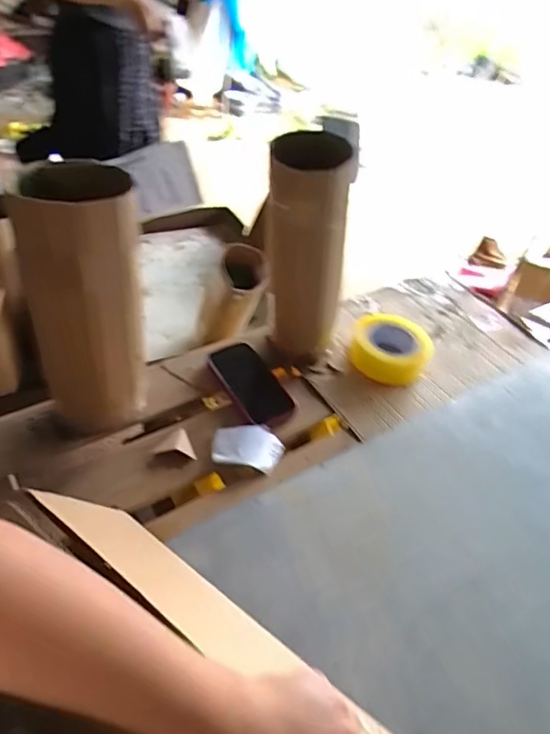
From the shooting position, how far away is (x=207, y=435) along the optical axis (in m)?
0.70

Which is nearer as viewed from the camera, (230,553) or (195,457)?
(230,553)

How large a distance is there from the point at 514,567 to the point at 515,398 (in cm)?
27.9

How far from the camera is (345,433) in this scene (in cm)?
72.7

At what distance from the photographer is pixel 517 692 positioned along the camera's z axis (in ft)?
1.68

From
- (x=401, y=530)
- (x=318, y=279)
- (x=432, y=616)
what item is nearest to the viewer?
(x=432, y=616)

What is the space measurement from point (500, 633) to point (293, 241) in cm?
52.2

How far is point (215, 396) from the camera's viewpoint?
748mm

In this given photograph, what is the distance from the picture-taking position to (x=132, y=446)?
2.206ft

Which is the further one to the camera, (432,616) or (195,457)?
(195,457)

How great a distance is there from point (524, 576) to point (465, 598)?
8.6 centimetres

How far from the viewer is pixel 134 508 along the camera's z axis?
24.69 inches

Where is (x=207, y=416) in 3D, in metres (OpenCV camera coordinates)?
(-0.096, 0.071, 0.722)

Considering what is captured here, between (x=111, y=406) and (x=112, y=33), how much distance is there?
1.21 meters

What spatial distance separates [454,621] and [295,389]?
379 mm

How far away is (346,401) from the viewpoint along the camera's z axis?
0.77m

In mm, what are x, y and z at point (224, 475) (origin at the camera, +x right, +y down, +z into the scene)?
(-66, 143, 667)

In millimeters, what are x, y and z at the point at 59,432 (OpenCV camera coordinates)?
(-290, 88, 679)

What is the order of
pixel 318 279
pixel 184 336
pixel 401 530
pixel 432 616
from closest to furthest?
pixel 432 616
pixel 401 530
pixel 318 279
pixel 184 336

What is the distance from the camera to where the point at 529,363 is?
84.7 centimetres

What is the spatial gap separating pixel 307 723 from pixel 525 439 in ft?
1.87

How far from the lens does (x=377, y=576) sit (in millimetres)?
580

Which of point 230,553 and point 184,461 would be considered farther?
point 184,461
